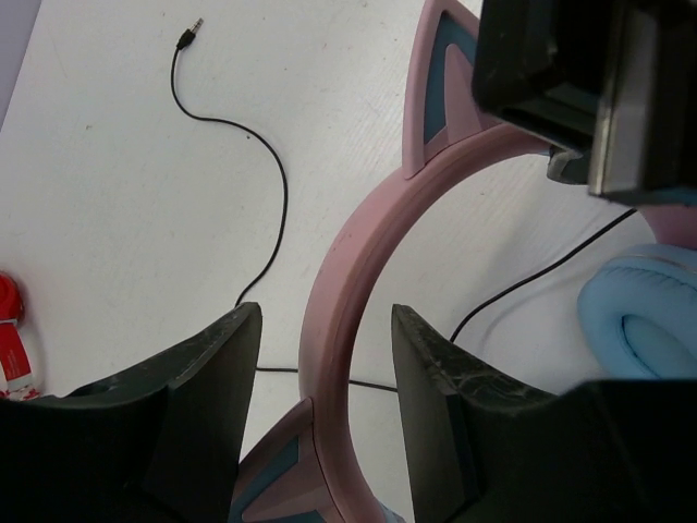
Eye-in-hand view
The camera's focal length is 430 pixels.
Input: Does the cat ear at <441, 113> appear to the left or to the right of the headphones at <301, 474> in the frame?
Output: right
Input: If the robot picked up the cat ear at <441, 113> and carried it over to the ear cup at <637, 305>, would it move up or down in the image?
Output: down
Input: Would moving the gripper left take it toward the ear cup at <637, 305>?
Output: no
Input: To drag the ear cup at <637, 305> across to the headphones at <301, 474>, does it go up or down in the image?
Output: down
